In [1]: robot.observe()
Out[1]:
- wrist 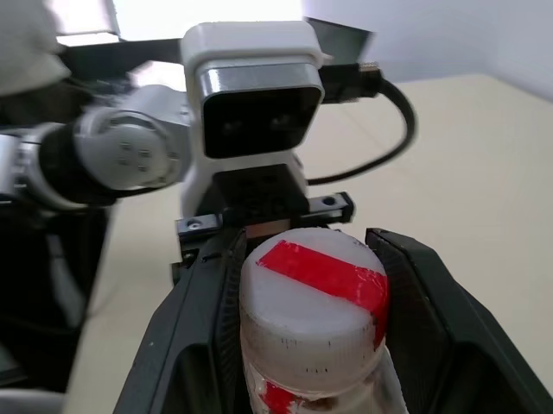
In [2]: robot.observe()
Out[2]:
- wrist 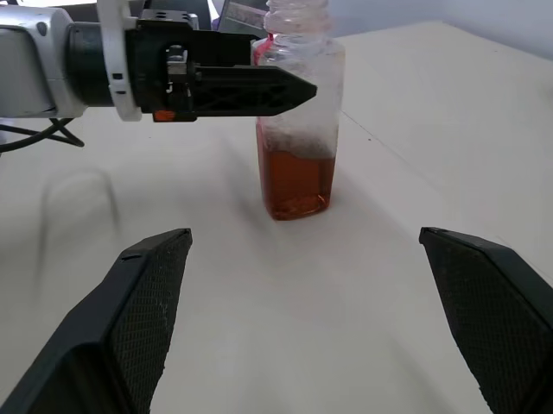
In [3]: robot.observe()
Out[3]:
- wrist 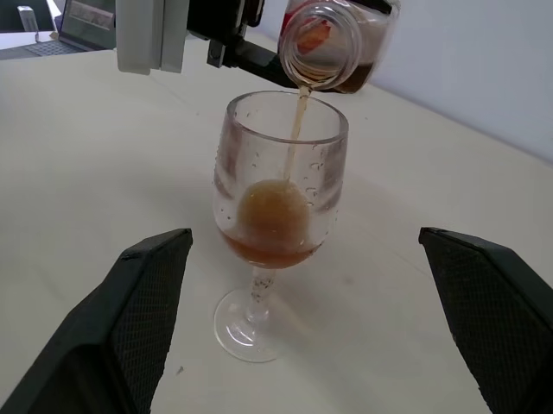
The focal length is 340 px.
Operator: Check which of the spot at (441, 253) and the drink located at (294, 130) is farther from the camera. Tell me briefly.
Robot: the drink located at (294, 130)
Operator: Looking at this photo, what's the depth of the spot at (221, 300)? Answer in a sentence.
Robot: I'd say 280 mm.
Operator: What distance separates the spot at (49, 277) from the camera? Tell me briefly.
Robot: Roughly 271 mm.
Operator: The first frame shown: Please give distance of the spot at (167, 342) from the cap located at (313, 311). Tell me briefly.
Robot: Just about 32 mm.
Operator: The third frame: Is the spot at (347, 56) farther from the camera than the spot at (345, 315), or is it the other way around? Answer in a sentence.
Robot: That would be the spot at (345, 315).
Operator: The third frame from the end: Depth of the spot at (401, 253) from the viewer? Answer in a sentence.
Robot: It's 77 mm away.
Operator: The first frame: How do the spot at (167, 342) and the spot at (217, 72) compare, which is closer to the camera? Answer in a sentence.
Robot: The spot at (167, 342) is closest.
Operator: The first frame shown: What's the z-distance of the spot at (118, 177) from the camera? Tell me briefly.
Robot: 233 mm or so.
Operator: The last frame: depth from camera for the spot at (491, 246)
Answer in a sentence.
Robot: It's roughly 77 mm from the lens.
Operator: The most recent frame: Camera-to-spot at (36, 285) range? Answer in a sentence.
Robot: It's 264 mm away.
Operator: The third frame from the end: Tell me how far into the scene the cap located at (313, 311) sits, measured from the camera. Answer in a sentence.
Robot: The cap located at (313, 311) sits about 76 mm away.
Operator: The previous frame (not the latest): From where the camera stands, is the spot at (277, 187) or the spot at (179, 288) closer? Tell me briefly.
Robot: Should be the spot at (179, 288).
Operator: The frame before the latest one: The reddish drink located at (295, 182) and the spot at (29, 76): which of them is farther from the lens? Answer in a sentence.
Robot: I'd go with the reddish drink located at (295, 182).
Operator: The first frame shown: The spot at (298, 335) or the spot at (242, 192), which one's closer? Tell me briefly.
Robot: Looks like the spot at (298, 335).
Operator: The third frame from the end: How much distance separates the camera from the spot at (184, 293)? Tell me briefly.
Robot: Around 69 mm.
